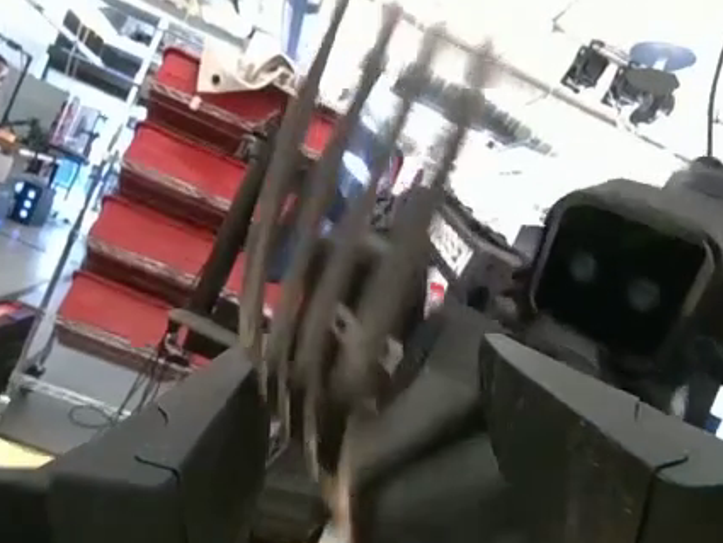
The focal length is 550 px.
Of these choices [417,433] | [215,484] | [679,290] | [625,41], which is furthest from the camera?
[625,41]

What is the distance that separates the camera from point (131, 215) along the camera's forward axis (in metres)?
2.19

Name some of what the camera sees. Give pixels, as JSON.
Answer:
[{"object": "silverware", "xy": [368, 307]}]

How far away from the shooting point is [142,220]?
2197 mm

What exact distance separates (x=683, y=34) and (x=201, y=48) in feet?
8.72

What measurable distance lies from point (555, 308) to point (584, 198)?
0.04 m

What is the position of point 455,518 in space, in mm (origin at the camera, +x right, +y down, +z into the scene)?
(20, 54, 123)

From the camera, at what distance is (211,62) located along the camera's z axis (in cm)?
206.2

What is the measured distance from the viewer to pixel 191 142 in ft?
7.27

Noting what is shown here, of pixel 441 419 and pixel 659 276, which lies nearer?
pixel 441 419

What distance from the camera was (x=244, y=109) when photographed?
7.057 ft

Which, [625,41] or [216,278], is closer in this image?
[216,278]

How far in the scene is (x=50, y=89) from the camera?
4245 mm

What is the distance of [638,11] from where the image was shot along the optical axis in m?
3.13

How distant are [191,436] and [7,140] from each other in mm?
5065

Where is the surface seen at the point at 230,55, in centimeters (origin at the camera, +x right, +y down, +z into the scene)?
(-50.8, -83.4, 208.3)

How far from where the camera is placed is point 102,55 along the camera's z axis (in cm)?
432.0

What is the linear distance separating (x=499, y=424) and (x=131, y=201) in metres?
2.34
